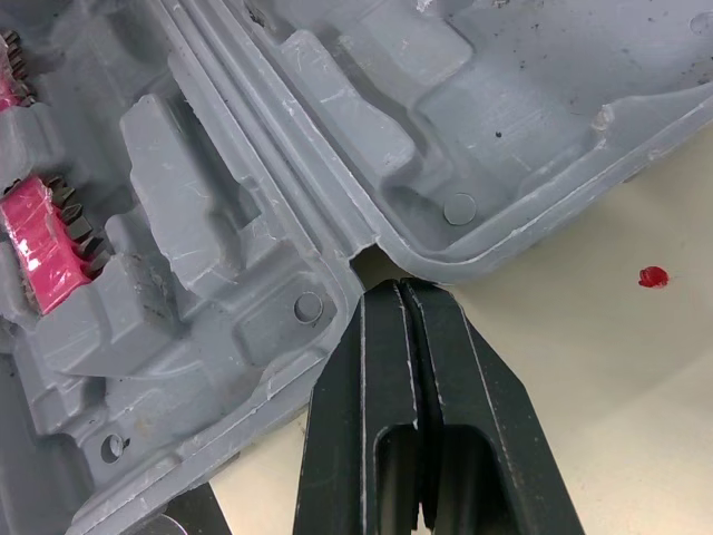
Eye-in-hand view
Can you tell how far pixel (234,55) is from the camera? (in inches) From the lens, pixel (234,55) is about 4.8 inches away.
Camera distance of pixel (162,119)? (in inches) The estimated depth of pixel (162,119) from the camera is 5.0 inches.
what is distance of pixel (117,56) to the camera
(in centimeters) The range from the camera to pixel (117,56) is 15.2 centimeters.
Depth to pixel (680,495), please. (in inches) In this image, the depth of pixel (680,495) is roughly 3.5 inches.
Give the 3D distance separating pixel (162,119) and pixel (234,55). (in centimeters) The segment joining pixel (162,119) and pixel (234,55) has a length of 2.8 centimeters.
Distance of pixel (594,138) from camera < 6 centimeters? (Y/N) N
